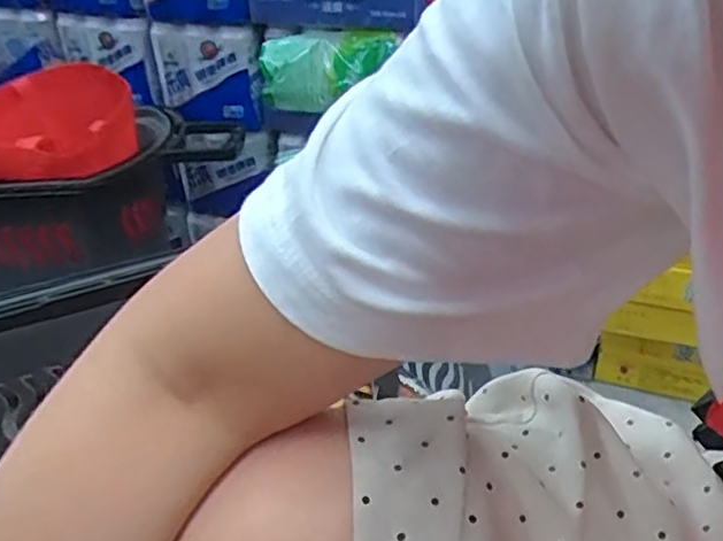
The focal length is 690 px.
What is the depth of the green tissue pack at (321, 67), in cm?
101.1
